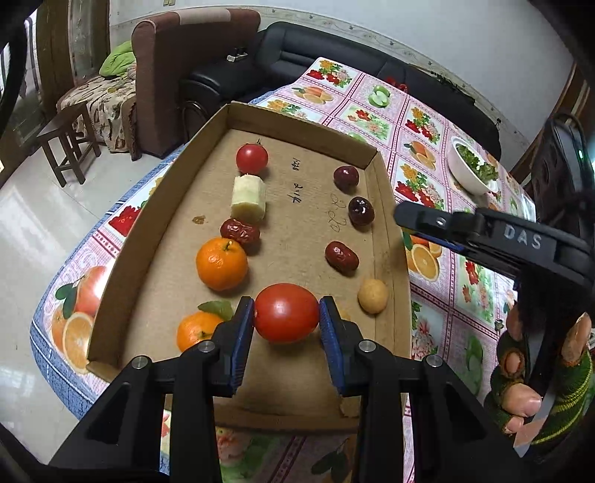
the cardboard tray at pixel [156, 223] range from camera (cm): 16.1
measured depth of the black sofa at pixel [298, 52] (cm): 108.4
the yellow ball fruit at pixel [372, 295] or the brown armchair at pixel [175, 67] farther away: brown armchair
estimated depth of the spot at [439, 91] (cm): 96.6
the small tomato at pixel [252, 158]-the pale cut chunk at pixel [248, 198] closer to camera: pale cut chunk
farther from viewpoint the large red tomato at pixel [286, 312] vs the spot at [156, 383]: large red tomato at pixel [286, 312]
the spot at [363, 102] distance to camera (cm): 40.7
